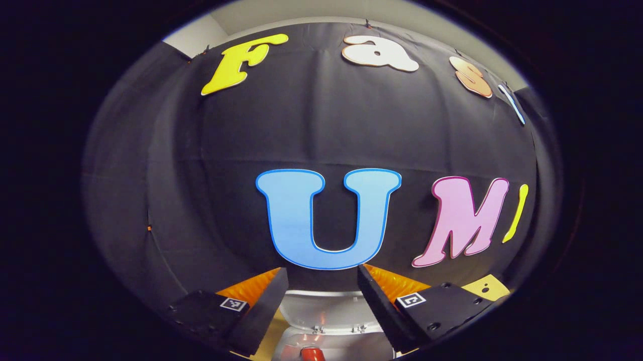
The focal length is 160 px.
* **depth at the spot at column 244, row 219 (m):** 0.386
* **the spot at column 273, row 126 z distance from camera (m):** 0.354
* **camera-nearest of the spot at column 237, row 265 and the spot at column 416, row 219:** spot at column 416, row 219
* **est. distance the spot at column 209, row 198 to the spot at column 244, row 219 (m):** 0.137
